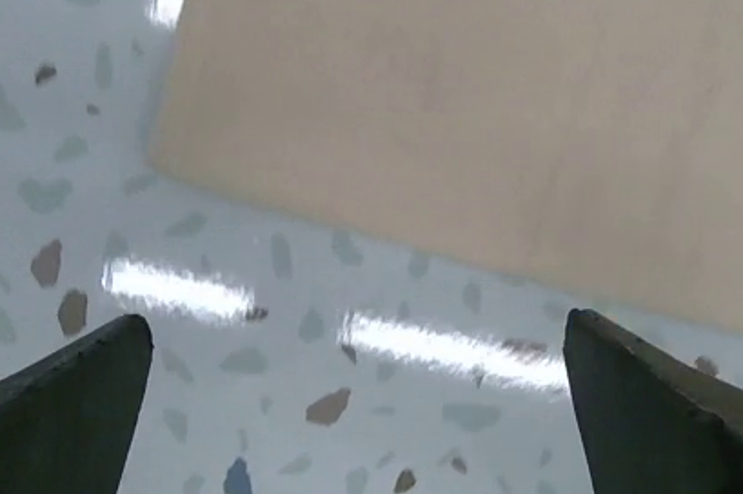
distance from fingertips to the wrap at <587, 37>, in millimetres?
192 millimetres.

